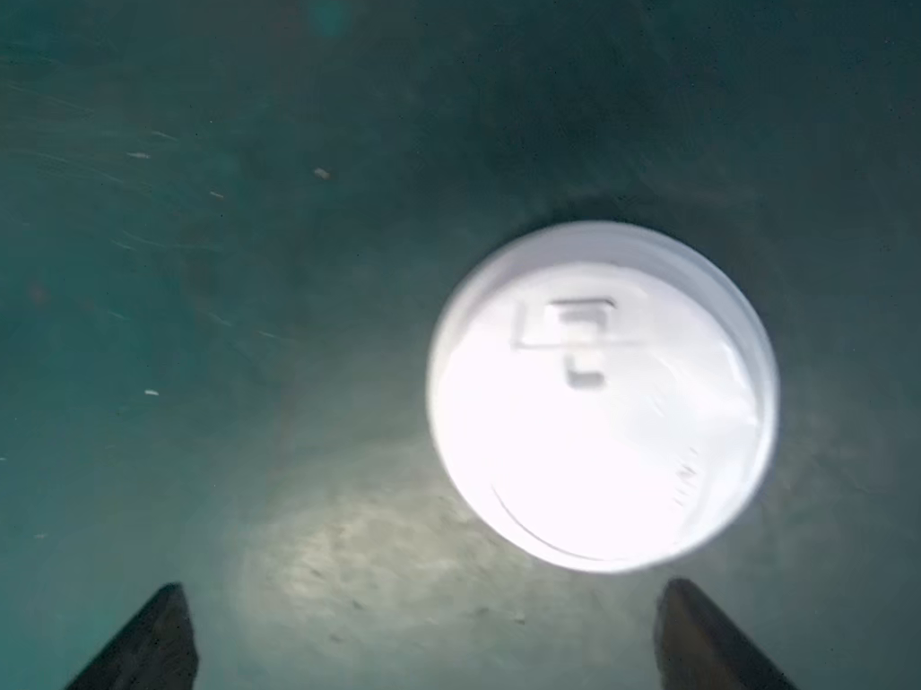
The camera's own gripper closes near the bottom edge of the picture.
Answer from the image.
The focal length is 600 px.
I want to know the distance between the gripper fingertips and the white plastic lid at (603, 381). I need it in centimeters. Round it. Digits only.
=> 9
